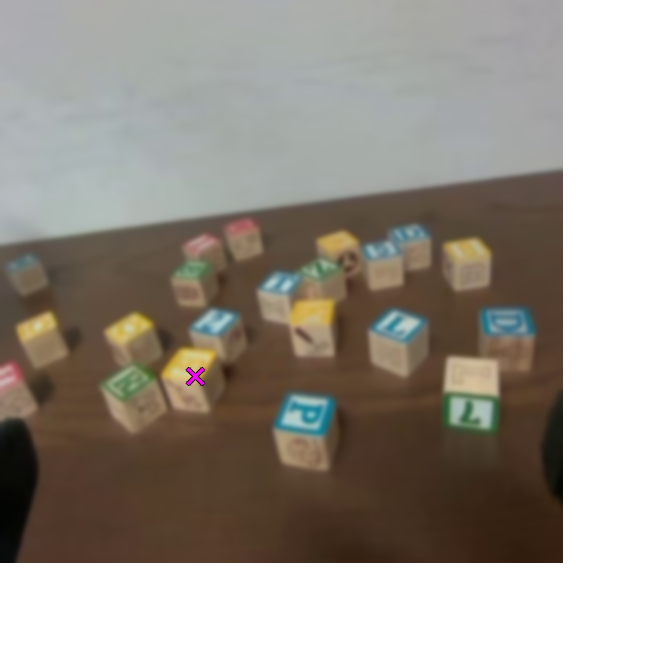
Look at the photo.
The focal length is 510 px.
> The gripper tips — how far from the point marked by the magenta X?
approx. 24.6 cm
